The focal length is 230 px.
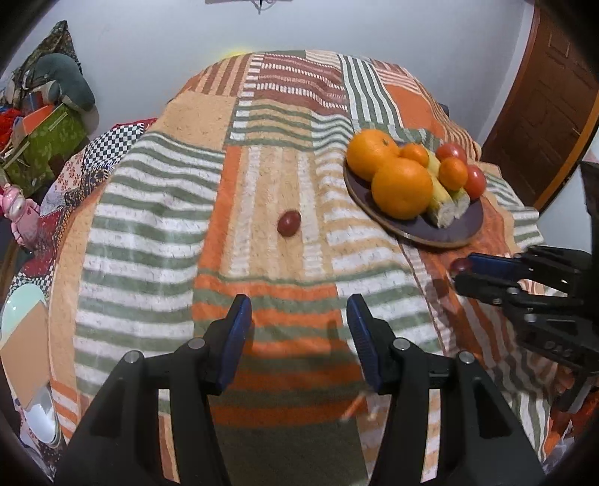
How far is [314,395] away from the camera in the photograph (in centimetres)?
12.3

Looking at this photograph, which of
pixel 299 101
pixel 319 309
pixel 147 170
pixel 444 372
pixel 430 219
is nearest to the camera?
pixel 444 372

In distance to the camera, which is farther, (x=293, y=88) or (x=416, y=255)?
(x=293, y=88)

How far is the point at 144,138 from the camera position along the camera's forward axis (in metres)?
0.21

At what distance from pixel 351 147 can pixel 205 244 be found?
0.18 metres

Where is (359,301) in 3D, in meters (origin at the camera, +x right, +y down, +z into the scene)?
(0.030, 0.031, 0.111)

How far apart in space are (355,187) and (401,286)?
121 mm

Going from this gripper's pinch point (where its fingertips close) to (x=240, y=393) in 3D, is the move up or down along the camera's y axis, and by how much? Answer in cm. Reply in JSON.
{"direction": "down", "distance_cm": 5.9}

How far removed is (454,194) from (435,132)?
9.68 inches

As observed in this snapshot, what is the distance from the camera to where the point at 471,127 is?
1.46 m

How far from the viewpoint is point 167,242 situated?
0.602 ft

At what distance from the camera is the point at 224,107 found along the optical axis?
11.59 inches

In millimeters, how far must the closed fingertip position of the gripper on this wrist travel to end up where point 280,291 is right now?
48

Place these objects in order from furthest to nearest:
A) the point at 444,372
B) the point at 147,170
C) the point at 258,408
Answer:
the point at 147,170 → the point at 258,408 → the point at 444,372

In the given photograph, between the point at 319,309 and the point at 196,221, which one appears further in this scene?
the point at 196,221

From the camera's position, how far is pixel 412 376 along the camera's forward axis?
0.192ft

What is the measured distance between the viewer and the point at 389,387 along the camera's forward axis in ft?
0.21

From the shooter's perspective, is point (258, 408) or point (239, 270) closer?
point (258, 408)

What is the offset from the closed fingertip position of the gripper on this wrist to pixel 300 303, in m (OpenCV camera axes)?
(0.001, 0.013, 0.042)

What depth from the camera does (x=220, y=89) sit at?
0.995 ft

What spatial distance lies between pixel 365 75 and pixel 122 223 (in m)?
0.56

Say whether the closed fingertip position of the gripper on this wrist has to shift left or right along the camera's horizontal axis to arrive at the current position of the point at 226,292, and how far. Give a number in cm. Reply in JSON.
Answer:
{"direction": "left", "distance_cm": 5.5}

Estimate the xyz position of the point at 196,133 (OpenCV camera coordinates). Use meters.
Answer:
(-0.138, -0.144, 0.261)

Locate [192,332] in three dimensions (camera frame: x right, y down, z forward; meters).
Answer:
(-0.076, 0.065, 0.142)

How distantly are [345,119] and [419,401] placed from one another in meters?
0.39

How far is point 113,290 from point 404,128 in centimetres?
48.6

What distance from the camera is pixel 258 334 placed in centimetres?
14.9
